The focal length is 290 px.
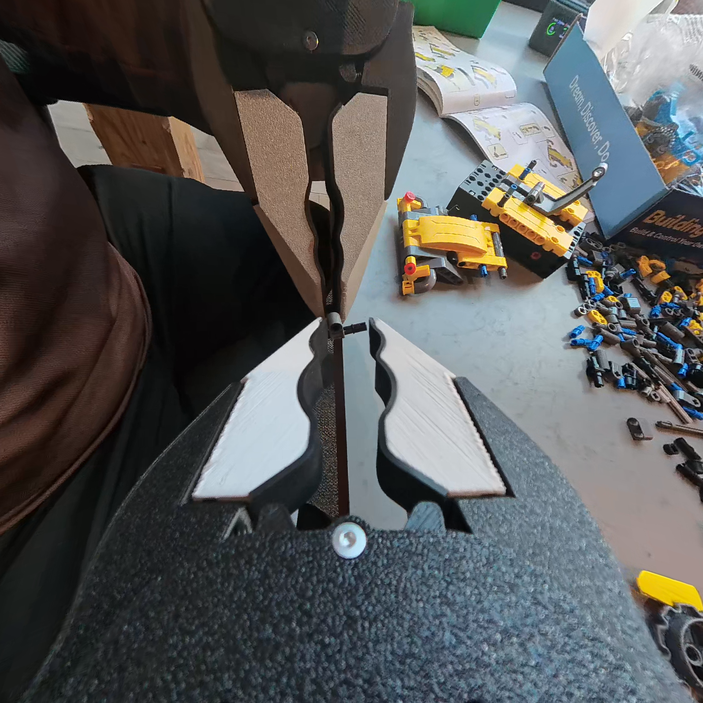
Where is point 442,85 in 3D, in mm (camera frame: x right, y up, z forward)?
(97, 284, 315)

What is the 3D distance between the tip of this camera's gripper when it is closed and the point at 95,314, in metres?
0.182

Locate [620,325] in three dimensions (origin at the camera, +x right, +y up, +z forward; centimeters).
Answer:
(21.7, 2.1, 23.8)

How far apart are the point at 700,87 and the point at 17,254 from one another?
0.572 metres

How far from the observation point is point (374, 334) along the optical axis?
126 millimetres

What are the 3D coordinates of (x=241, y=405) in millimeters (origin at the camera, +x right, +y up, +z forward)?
(-32, -16, 85)

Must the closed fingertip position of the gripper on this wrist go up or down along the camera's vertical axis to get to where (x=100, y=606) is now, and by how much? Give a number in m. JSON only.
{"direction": "down", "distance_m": 0.054}

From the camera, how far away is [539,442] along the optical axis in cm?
18.7

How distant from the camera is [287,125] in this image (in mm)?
123

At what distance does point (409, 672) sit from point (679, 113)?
1.721 ft

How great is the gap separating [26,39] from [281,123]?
0.239m

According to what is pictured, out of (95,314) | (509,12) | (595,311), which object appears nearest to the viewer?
(95,314)

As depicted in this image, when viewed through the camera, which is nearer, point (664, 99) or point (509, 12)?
point (664, 99)

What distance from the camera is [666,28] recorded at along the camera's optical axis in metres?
0.273

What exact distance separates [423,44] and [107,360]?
20.00 inches

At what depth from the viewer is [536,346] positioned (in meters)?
0.219

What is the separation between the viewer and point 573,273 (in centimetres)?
25.4

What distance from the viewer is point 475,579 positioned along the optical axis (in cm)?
4.7

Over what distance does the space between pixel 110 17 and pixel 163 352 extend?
0.240 meters

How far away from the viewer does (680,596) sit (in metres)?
0.157

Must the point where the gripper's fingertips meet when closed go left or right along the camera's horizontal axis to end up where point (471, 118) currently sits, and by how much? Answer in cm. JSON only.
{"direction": "right", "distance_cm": 12.8}

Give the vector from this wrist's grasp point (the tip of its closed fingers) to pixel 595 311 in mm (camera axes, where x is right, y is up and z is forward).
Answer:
(201, 19, 89)

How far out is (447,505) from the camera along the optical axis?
63 millimetres

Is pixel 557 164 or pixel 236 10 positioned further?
pixel 557 164

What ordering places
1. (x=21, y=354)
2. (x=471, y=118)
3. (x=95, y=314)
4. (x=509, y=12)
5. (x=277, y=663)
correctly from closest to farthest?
(x=277, y=663) < (x=21, y=354) < (x=95, y=314) < (x=471, y=118) < (x=509, y=12)

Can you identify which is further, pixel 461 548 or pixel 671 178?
pixel 671 178

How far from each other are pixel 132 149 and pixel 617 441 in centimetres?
113.2
